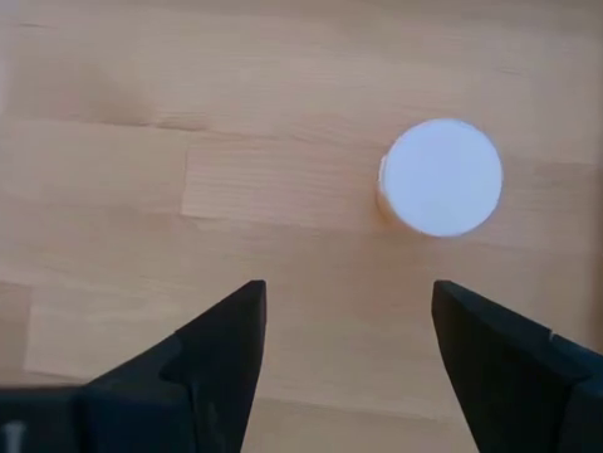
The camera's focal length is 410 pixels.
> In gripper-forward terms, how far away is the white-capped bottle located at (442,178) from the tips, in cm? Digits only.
5.3
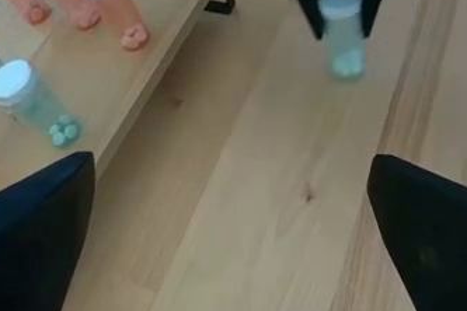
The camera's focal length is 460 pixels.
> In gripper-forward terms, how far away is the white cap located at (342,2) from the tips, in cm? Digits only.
17.1
